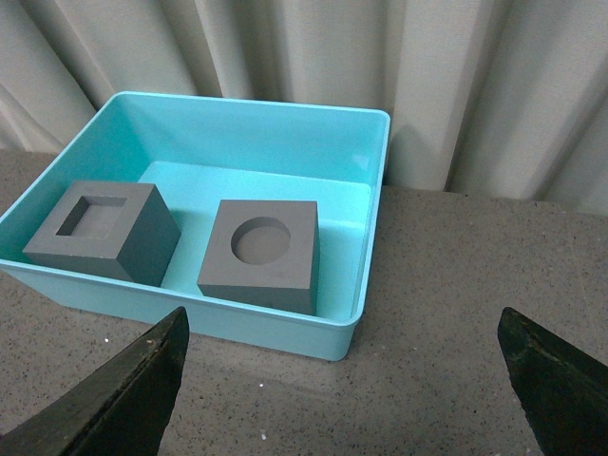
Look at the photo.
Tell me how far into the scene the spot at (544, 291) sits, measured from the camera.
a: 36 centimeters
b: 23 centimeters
a: 36 centimeters
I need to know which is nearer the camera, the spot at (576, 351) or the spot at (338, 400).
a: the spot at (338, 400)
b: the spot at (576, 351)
b: the spot at (576, 351)
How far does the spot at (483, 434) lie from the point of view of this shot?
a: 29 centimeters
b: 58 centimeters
a: 29 centimeters
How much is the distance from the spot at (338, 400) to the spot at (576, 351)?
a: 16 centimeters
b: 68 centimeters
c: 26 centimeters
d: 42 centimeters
c: 26 centimeters
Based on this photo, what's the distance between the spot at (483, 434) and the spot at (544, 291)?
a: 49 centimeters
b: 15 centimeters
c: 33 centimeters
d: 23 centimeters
b: 15 centimeters
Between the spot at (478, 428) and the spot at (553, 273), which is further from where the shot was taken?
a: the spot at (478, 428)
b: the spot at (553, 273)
b: the spot at (553, 273)
